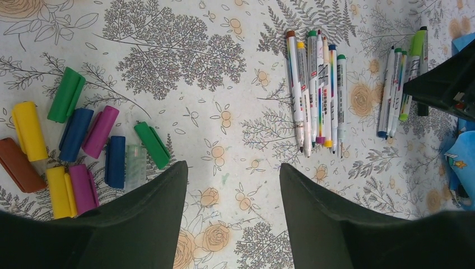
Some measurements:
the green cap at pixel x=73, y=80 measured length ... 1.5 in
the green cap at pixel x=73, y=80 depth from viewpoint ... 7.0 in
